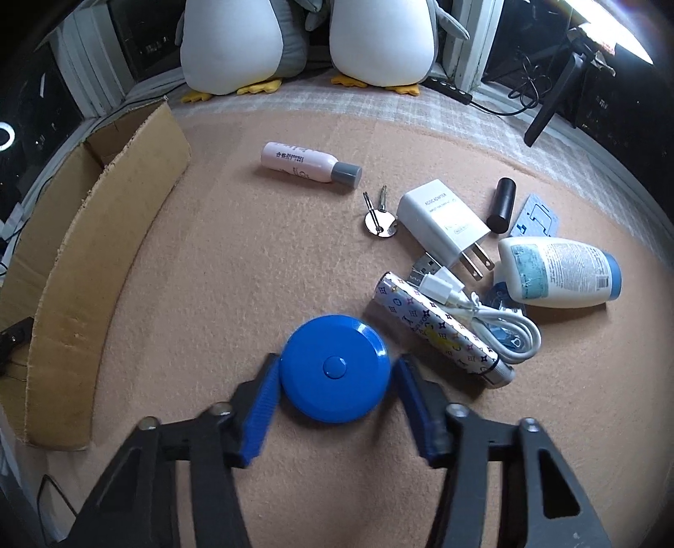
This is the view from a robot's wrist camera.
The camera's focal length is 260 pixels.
To make the large white bottle at pixel [553, 272]'s bounding box enclose the white charger at pixel [445, 227] as well, do you extend it on the right or left side?
Options: left | right
left
Which half of the photo could you skip when looking for the white charger at pixel [445, 227], right or left?
Options: left | right
left
If this photo were mirrored horizontally, which would appear on the right, the large white bottle at pixel [553, 272] or the blue round disc at pixel [335, 366]?
Options: the large white bottle | the blue round disc
the blue round disc
If the photo is trimmed a little at a time from the top, which of the large white bottle at pixel [553, 272] or the blue round disc at pixel [335, 366] gets cut off first?
Options: the blue round disc | the large white bottle
the large white bottle
Looking at a see-through print of this image from the printed side, is the black cylinder at pixel [504, 197] to the right or left of the blue round disc at pixel [335, 366]?
Options: left | right
right
Tapping the black cylinder at pixel [504, 197] on its right edge sends it which way, toward the centre or away from the centre of the image?
Options: away from the centre | toward the centre
toward the centre
